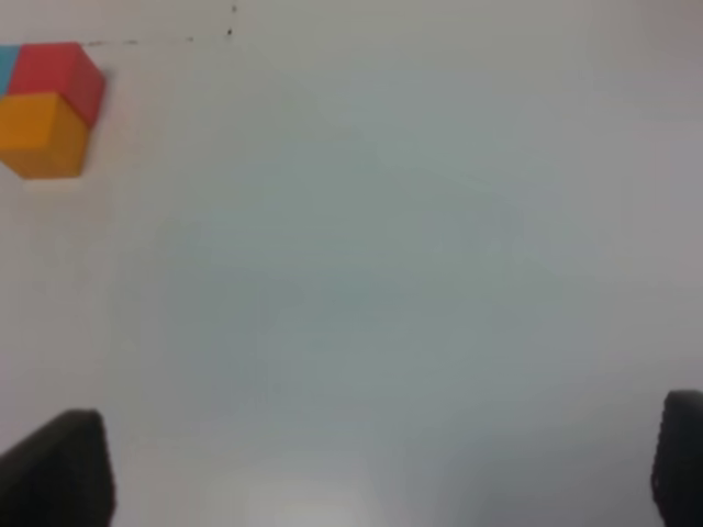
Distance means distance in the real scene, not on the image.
The spot at pixel x=303, y=253 and the spot at pixel x=1, y=76 are nine inches apart.
The spot at pixel x=119, y=123 appears at a camera distance of seventeen inches.
The spot at pixel x=127, y=306 appears at a camera distance of fifteen inches.
The distance between the lens and the spot at pixel x=569, y=136 is sixteen inches.
The distance separating the spot at pixel x=569, y=136 and the spot at pixel x=175, y=203 is roughly ten inches.
